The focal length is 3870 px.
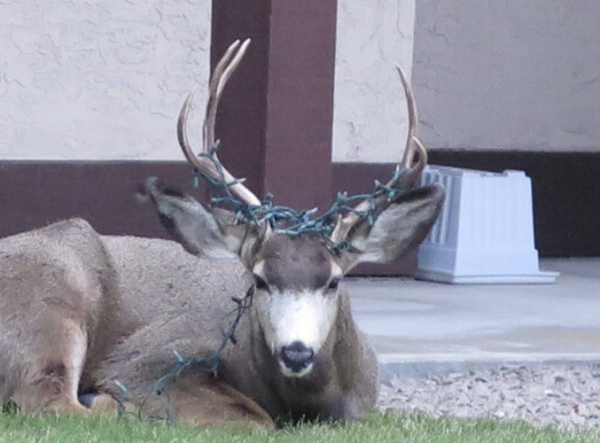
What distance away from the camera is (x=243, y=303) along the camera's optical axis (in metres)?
14.3

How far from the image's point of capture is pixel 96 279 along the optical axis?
15.1m

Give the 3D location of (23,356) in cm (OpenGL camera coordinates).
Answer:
(-102, -50, -1430)

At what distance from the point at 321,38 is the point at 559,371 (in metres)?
1.94

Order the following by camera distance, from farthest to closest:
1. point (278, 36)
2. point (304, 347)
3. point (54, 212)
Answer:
point (54, 212) → point (278, 36) → point (304, 347)

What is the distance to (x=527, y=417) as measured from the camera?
15611 mm

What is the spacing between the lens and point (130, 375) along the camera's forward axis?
14.6 m

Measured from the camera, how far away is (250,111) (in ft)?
60.5

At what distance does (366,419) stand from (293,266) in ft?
4.07

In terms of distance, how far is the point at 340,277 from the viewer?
43.7 feet

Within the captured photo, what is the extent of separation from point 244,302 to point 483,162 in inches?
467

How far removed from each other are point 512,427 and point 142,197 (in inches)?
320

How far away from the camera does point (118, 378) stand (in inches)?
577

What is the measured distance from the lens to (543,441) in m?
13.4

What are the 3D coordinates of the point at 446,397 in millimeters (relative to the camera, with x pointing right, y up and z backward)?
(614, -737, -16183)

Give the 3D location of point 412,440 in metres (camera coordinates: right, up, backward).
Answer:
(0.39, -0.75, -13.31)

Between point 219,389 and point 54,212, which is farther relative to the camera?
point 54,212

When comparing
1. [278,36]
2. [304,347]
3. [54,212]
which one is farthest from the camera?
[54,212]

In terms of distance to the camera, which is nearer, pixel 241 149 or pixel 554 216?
pixel 241 149

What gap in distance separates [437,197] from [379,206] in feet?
0.74

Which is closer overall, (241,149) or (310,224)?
(310,224)

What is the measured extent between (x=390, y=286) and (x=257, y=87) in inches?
173

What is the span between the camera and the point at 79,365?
14528mm
